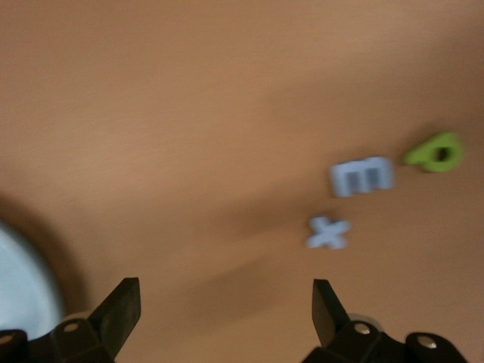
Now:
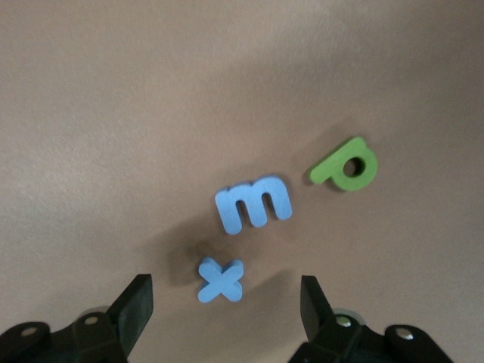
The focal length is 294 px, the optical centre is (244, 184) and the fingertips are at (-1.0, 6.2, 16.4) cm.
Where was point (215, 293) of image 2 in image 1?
[321, 242]
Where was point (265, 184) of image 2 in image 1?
[371, 162]
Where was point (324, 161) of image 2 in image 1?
[415, 149]
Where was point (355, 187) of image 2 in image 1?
[441, 170]
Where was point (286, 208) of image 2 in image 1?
[387, 180]
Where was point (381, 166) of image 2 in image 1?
[465, 156]
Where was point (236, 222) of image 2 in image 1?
[345, 188]
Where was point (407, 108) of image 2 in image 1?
out of view
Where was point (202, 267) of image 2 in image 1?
[312, 220]
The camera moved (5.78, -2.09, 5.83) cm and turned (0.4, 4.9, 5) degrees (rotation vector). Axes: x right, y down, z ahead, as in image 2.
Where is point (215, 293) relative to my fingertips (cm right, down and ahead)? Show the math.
Match in image 1: (321, 242)
Lens distortion: small
Corrected for the turn = (321, 242) rotated by (-0.4, -4.9, -5) degrees = (299, 237)
Shift in x = 299 − 215 = 84 px
Pixels from centre = 299 − 244 = 55 px
Depth = (focal length × move right − pixels from centre × move ahead) / shift = (294 × 5.78 − 55 × 5.83) / 84 = (1699.32 − 320.65) / 84 = 1378.67 / 84 = 16.4 cm
Right of the camera = (x − centre x) × depth / focal length = (215 − 244) × 16.4 / 294 = -1.6 cm
Down from the camera = (y − centre y) × depth / focal length = (293 − 184) × 16.4 / 294 = 6.1 cm
Offset = (right, down, depth) − fingertips = (-1.6, 6.1, 16.4) − (-1.0, 6.2, 16.4) = (-0.6, -0.1, 0.0) cm
Between the fingers? yes
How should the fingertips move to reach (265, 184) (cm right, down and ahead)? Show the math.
Match in image 1: (371, 162)
Lens distortion: small
Corrected for the turn = (371, 162) rotated by (-0.4, -4.9, -5) degrees = (340, 155)
Shift in x = 340 − 265 = 75 px
Pixels from centre = 340 − 244 = 96 px
Depth = (focal length × move right − pixels from centre × move ahead) / shift = (294 × 5.78 − 96 × 5.83) / 75 = (1699.32 − 559.68) / 75 = 1139.64 / 75 = 15.2 cm
Right of the camera = (x − centre x) × depth / focal length = (265 − 244) × 15.2 / 294 = 1.1 cm
Down from the camera = (y − centre y) × depth / focal length = (184 − 184) × 15.2 / 294 = 0.0 cm
Offset = (right, down, depth) − fingertips = (1.1, 0.0, 15.2) − (-1.0, 6.2, 16.4) = (2.1, -6.2, -1.2) cm
Between the fingers? no
